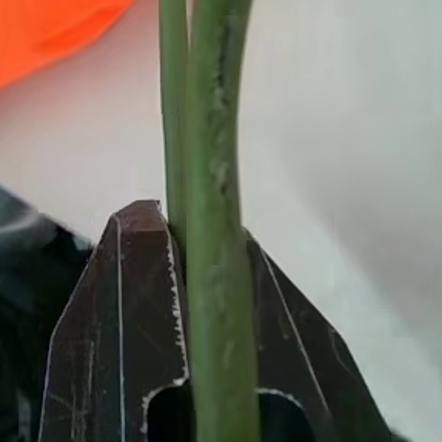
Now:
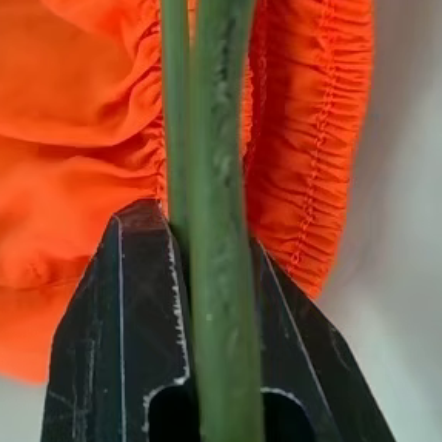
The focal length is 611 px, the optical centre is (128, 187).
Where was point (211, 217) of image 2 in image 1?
moved
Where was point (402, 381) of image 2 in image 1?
out of view
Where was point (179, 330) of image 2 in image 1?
on the gripper
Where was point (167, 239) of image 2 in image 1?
on the gripper
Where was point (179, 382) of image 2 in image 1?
on the gripper
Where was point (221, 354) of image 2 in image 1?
on the gripper
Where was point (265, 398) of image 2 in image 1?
on the gripper
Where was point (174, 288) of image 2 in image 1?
on the gripper
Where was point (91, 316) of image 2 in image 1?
on the gripper
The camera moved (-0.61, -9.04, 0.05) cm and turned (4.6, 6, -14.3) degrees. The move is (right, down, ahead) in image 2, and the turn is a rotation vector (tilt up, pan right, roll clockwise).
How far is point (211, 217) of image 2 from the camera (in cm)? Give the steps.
Match in image 1: it moved, so can't triangulate
Estimated depth ~ 6.8 cm
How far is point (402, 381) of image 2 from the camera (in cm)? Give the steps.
Match in image 1: out of view, so can't triangulate
Estimated depth ~ 14.0 cm
